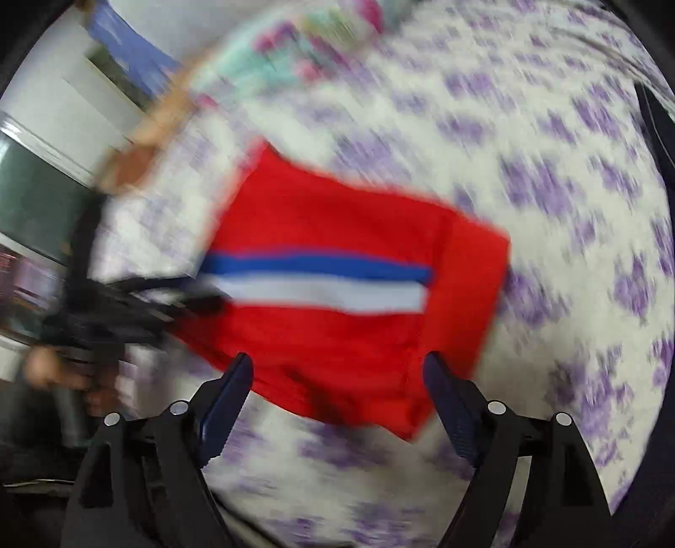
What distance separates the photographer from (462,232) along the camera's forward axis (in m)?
0.155

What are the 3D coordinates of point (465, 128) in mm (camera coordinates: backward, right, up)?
(-185, 119, 149)

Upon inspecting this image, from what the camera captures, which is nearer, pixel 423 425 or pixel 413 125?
pixel 423 425

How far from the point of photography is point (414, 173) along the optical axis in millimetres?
192

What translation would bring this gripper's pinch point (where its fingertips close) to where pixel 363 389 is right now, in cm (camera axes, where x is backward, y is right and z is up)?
(-2.1, 1.5, -2.5)

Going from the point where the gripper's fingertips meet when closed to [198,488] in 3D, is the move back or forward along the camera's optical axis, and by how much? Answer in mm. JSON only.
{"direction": "back", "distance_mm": 87}

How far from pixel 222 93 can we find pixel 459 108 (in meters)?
0.452

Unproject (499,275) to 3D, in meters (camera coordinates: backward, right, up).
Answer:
(-0.138, 0.101, 0.009)

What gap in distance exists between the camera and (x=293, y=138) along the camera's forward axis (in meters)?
0.256

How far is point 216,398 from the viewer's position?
0.079m

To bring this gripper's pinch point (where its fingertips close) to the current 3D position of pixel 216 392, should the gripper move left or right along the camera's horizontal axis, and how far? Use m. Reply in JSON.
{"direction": "left", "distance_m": 0.045}

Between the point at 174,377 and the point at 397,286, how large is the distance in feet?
0.762

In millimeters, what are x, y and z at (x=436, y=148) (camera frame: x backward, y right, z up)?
(-191, 87, 124)

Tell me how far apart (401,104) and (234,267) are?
242 millimetres

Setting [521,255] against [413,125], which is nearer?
[521,255]

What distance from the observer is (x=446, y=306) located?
14.6cm

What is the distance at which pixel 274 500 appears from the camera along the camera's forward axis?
0.485 ft

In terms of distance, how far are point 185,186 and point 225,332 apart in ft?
0.908

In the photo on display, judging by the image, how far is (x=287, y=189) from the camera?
0.732 ft

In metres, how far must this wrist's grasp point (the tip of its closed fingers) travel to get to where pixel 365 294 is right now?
0.054

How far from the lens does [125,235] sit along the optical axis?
1.294 feet

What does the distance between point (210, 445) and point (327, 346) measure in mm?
109

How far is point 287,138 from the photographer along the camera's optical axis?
0.261 metres

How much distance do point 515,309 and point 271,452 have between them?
0.198 m

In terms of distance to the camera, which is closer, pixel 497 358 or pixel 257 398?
pixel 497 358
